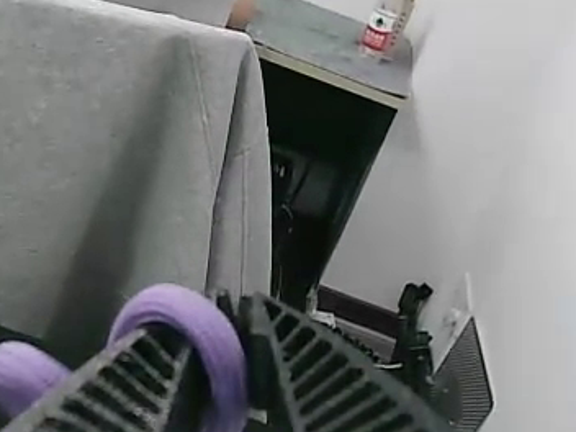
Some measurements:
Operator: Who's closer to the camera, point (290, 274) or point (498, 205)? Answer in a sentence.
Robot: Point (498, 205) is closer.
Operator: What's the spatial distance between point (97, 120) and point (279, 159) in m? Tell me briefly.
Robot: About 1.4 meters apart.
Operator: Depth-wise, which is further back, point (97, 120) or point (378, 208)? Answer in a sentence.
Robot: Point (378, 208) is further away.
Operator: camera to point (279, 159) distance pls
Give it in m. Answer in a sentence.
Robot: The depth is 2.1 meters.
